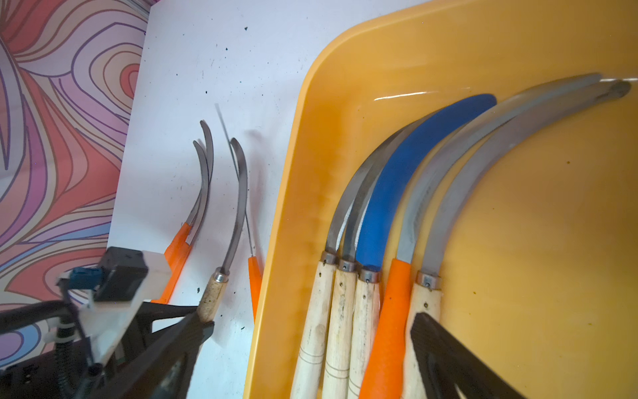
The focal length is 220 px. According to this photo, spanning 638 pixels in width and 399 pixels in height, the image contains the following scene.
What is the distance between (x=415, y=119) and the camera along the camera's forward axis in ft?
0.664

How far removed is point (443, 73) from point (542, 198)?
11.2 centimetres

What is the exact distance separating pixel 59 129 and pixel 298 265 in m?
0.661

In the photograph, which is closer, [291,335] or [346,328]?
[346,328]

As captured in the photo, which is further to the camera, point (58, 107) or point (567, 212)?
point (58, 107)

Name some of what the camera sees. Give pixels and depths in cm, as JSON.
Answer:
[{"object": "blue blade", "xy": [407, 180], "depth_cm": 19.6}, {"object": "box", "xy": [296, 138], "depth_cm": 18.9}]

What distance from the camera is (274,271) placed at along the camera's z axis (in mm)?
198

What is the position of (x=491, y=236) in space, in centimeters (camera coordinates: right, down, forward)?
(13.6, 2.6, 16.5)

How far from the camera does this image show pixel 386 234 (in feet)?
0.654

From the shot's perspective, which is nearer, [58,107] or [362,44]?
[362,44]

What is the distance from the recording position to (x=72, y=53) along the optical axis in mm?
507

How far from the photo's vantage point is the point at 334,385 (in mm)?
193

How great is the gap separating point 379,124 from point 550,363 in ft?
0.667

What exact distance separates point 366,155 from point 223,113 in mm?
260

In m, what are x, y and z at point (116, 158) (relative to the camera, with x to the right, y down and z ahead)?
(-0.511, -0.101, 0.591)

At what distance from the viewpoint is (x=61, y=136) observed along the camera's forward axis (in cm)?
50.8

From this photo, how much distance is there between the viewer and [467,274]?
6.73 inches

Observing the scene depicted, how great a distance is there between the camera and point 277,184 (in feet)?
0.938
